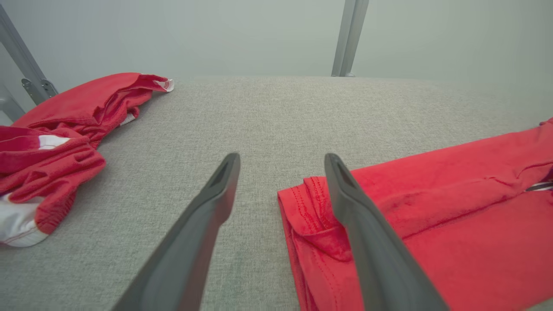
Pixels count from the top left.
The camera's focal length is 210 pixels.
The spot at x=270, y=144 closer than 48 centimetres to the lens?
Yes

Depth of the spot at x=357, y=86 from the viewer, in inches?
Approximately 14.6 inches

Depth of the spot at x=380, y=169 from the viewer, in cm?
Approximately 20.5 centimetres

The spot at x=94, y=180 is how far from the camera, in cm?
Approximately 20.0 centimetres

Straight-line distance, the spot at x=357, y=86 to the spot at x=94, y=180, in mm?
Approximately 391 millimetres

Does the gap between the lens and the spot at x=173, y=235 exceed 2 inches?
Yes

